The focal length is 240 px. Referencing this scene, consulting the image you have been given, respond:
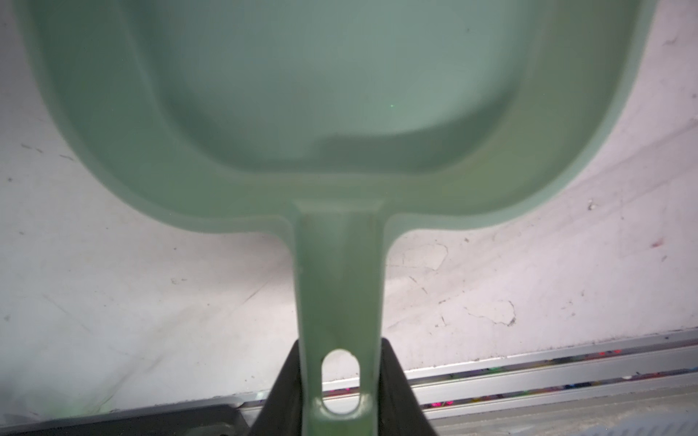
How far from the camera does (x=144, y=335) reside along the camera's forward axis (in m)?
0.13

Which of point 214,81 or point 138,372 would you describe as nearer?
point 214,81

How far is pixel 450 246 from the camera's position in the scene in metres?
0.11

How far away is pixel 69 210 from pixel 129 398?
12.8 cm

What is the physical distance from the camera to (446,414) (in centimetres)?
17.9

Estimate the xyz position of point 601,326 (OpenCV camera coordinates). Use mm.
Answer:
(146, 59, 139)

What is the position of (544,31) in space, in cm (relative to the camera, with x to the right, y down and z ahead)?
(6.0, -5.1, 7.3)

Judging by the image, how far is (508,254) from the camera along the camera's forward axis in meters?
0.12

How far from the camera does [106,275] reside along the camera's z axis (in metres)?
0.11

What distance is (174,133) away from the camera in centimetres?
8.1

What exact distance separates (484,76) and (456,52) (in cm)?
1.2

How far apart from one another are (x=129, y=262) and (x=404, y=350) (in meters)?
0.14

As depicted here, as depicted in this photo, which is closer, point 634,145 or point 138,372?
point 634,145

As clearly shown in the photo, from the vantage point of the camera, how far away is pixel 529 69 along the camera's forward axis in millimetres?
76

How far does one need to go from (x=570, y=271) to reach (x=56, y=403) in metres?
0.31

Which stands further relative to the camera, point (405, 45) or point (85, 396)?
point (85, 396)

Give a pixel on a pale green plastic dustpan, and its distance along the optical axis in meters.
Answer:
(340, 95), 0.082 meters

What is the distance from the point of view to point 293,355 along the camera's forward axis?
0.07 metres
